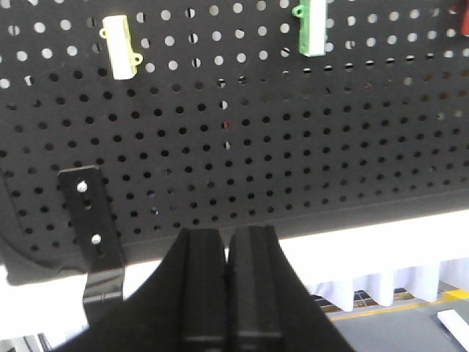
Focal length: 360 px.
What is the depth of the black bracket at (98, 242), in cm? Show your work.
Real size ≈ 2.8 cm
Edges: (80, 246), (117, 239)
Size in the image = sqrt((117 - 80)^2 + (246 - 239)^2) = 38 px
Distance = focal length * real size / size in the image = 360 * 2.8 / 38 = 26.5 cm
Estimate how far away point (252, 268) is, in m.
0.09
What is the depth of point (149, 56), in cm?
24.5
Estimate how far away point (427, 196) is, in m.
0.33
